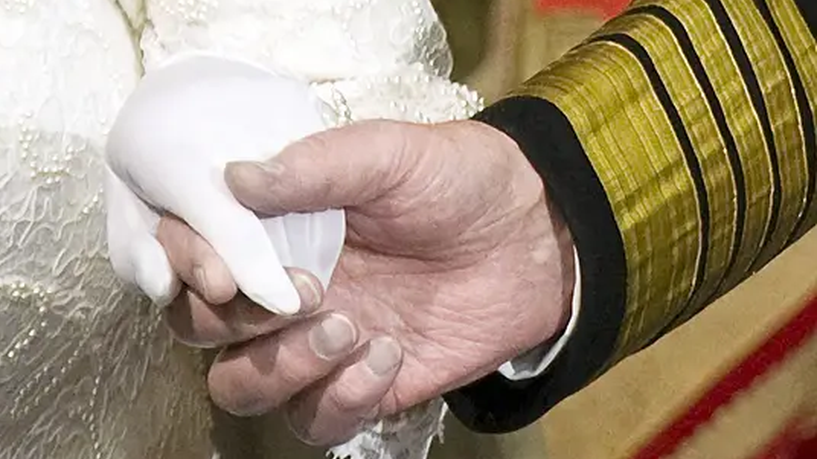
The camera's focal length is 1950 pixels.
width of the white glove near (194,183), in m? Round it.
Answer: 0.08 m
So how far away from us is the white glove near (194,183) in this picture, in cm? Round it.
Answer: 67 cm
